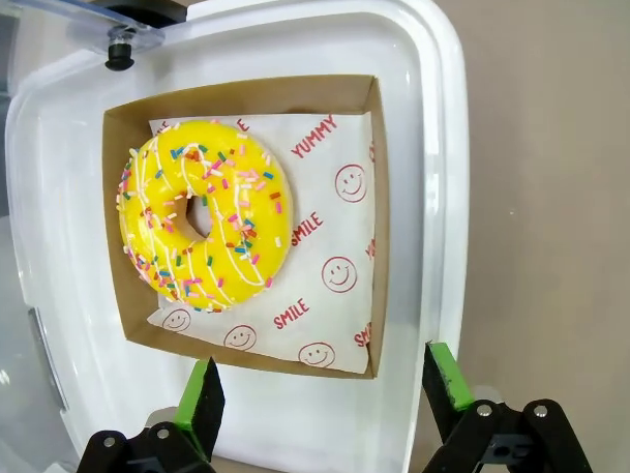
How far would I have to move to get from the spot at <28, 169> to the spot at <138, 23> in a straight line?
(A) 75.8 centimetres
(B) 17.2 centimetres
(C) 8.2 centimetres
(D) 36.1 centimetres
(B)

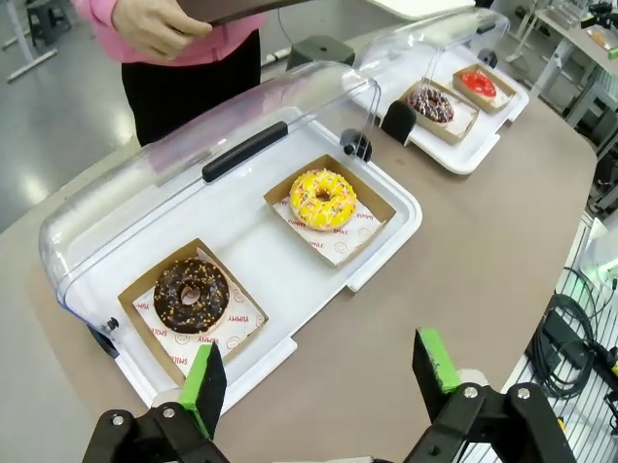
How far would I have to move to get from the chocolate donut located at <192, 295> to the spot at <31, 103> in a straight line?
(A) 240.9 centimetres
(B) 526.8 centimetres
(A)

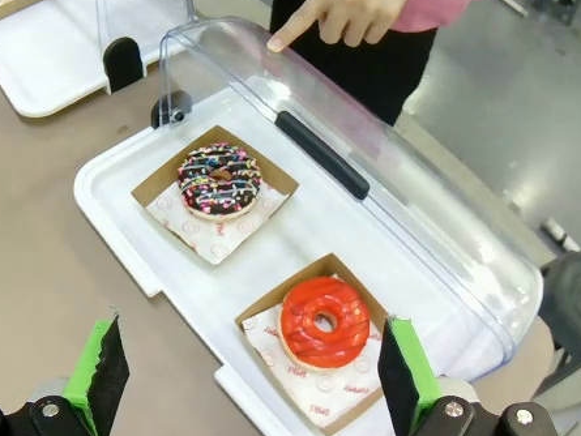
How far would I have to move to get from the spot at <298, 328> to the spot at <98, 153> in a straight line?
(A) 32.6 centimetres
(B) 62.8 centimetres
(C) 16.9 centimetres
(A)

